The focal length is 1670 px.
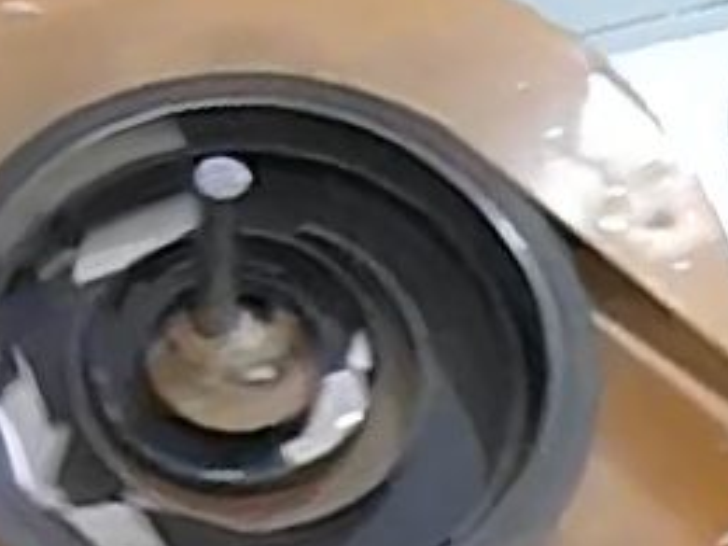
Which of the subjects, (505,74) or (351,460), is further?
(505,74)

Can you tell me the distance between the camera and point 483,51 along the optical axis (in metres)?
0.711

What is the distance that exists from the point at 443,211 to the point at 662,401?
10.7cm

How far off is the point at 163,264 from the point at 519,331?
135 mm

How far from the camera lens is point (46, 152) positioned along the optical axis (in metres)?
0.605

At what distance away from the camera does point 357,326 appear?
0.623 meters

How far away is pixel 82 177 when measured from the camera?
0.615 meters

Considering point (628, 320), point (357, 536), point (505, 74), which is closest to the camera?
point (357, 536)

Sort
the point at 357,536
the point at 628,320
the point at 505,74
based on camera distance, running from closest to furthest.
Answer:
1. the point at 357,536
2. the point at 628,320
3. the point at 505,74

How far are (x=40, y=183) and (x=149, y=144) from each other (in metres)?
0.045

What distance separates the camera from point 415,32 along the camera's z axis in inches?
27.98

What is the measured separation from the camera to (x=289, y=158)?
630 millimetres

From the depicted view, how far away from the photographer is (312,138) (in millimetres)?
630

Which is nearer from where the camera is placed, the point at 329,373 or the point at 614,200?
the point at 329,373

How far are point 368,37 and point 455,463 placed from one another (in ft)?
0.683

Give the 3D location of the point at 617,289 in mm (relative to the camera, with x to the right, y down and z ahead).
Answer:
(96, 7, 649)

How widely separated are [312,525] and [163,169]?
152mm

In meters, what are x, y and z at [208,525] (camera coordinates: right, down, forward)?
(-0.053, 0.086, 0.568)

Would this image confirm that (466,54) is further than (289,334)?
Yes

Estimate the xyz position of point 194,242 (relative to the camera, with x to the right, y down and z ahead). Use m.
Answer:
(-0.064, -0.012, 0.627)

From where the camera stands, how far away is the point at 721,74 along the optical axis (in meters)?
0.769

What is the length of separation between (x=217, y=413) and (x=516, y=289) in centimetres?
11.6

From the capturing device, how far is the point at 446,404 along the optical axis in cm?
59.4
